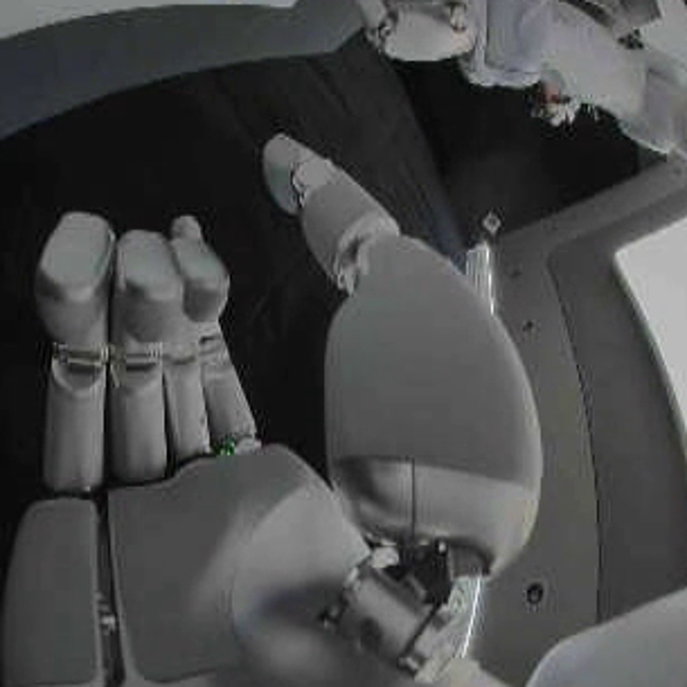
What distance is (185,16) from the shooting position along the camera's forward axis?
0.594 feet

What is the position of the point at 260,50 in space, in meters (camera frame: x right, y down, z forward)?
(-0.112, -0.367, 0.368)

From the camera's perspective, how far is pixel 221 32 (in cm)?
25.0

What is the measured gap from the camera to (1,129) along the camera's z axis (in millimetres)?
100

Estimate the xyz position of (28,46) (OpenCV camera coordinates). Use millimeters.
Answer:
(-187, -143, 74)

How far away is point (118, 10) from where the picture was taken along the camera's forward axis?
0.372 ft

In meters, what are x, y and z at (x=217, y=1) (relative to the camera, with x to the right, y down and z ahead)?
(-0.102, -0.255, 0.186)

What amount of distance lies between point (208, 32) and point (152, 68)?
0.07 m

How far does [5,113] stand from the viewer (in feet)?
0.31

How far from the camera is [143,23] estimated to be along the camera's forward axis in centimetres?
14.7

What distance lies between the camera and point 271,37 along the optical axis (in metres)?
0.35

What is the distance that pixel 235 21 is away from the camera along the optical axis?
0.25 meters

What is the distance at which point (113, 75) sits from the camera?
0.17 m
